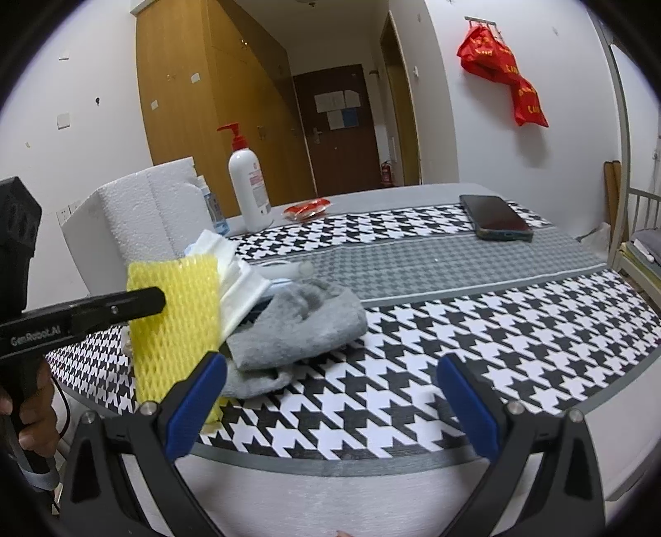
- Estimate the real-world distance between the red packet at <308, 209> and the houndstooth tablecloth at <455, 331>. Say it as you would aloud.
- Thirty-two centimetres
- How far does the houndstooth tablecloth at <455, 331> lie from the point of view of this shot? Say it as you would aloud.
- Fifteen centimetres
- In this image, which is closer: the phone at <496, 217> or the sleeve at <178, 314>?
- The sleeve
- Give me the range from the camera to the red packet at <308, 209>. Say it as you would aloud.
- Forty-one centimetres
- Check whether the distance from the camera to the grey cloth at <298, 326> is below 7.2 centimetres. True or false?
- False
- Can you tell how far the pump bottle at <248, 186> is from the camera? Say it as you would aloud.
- Thirty-eight centimetres
